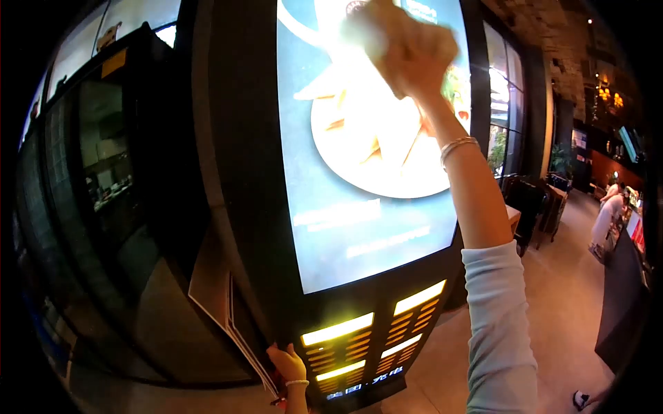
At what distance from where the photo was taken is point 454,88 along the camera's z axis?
1.024 feet

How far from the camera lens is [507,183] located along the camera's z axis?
7.528 feet

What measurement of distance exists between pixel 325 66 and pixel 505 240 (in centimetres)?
30.7

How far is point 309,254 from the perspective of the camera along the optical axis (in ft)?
1.122

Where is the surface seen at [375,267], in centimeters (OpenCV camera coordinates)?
(7.9, 11.1, 41.7)

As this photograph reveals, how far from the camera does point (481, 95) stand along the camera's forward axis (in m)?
0.339

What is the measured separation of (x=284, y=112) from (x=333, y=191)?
13.7 cm

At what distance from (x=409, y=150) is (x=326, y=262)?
23.9cm

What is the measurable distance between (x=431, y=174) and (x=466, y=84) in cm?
22.2

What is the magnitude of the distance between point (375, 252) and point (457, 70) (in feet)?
1.347

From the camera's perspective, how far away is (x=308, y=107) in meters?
0.251

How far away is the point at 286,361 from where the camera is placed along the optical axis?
383 millimetres

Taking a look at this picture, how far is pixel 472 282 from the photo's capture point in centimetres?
17.7

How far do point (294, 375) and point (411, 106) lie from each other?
0.592 m

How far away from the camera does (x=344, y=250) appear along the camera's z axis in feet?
1.214

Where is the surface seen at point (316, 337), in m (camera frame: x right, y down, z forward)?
(-0.049, 0.298, 0.441)

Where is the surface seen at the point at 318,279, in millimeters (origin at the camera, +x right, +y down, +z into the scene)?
(-32, 119, 367)

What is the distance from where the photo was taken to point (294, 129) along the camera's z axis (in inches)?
9.99
